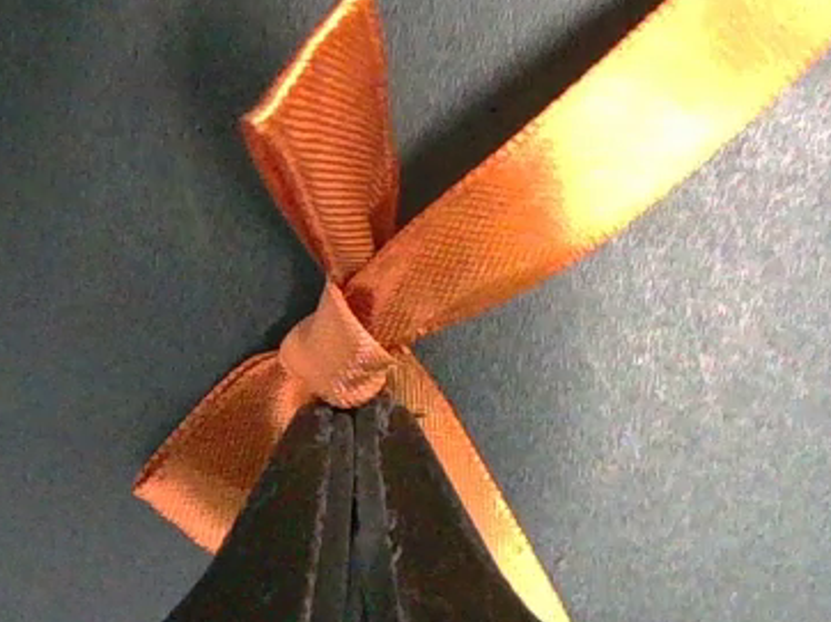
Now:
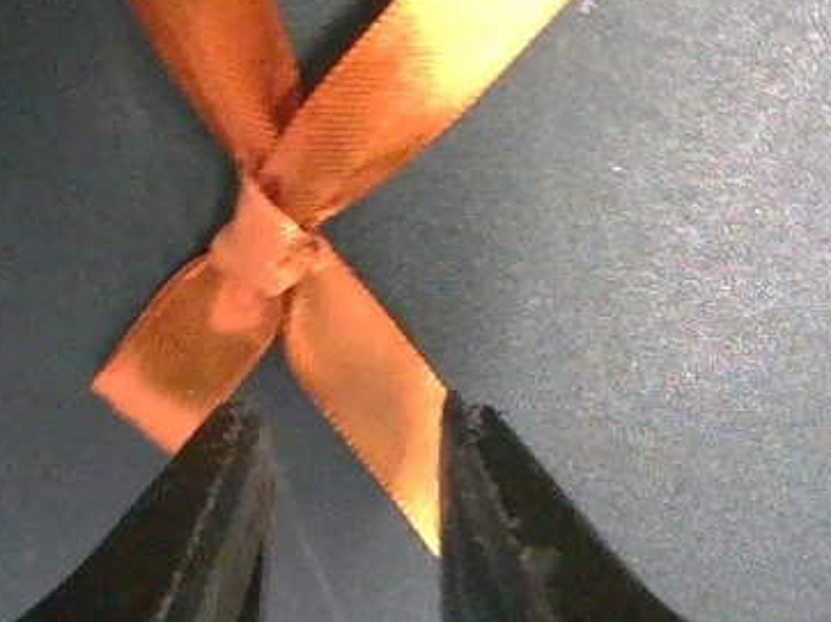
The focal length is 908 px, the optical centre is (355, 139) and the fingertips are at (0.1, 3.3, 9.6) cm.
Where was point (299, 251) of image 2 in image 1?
[377, 370]
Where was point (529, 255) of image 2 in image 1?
[618, 396]
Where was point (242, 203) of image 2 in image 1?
[318, 315]
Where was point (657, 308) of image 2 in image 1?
[751, 459]
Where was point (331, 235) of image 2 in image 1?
[415, 354]
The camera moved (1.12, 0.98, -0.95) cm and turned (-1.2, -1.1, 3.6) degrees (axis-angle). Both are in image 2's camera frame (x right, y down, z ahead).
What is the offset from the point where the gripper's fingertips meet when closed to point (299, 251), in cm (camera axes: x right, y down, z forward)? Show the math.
In image 1: (377, 370)
Lens distortion: small
Without the rotation = (377, 370) rotated by (1.2, 1.1, -3.6) degrees = (408, 348)
Parallax in x = 408 − 299 = 109 px
Pixels from centre = 408 − 355 = 53 px
Depth = (focal length × move right − pixels from centre × move ahead) / parallax = (908 × 1.12 − 53 × (-0.95)) / 109 = (1016.96 − (-50.35)) / 109 = 1067.31 / 109 = 9.8 cm
Right of the camera = (x − centre x) × depth / focal length = (299 − 355) × 9.8 / 908 = -0.6 cm
Down from the camera = (y − centre y) × depth / focal length = (251 − 139) × 9.8 / 908 = 1.2 cm
Offset = (right, down, depth) − fingertips = (-0.6, 1.2, 9.8) − (0.1, 3.3, 9.6) = (-0.7, -2.1, 0.2) cm
Would the fingertips close on that exact spot? maybe
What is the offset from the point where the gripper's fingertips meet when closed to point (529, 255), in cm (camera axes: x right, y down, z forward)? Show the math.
In image 1: (618, 396)
Lens distortion: small
Without the rotation = (618, 396) rotated by (1.2, 1.1, -3.6) degrees = (651, 360)
Parallax in x = 651 − 529 = 122 px
Pixels from centre = 651 − 355 = 296 px
Depth = (focal length × move right − pixels from centre × move ahead) / parallax = (908 × 1.12 − 296 × (-0.95)) / 122 = (1016.96 − (-281.2)) / 122 = 1298.16 / 122 = 10.6 cm
Right of the camera = (x − centre x) × depth / focal length = (529 − 355) × 10.6 / 908 = 2.0 cm
Down from the camera = (y − centre y) × depth / focal length = (255 − 139) × 10.6 / 908 = 1.4 cm
Offset = (right, down, depth) − fingertips = (2.0, 1.4, 10.6) − (0.1, 3.3, 9.6) = (1.9, -1.9, 1.0) cm
Would the fingertips close on that exact spot? no
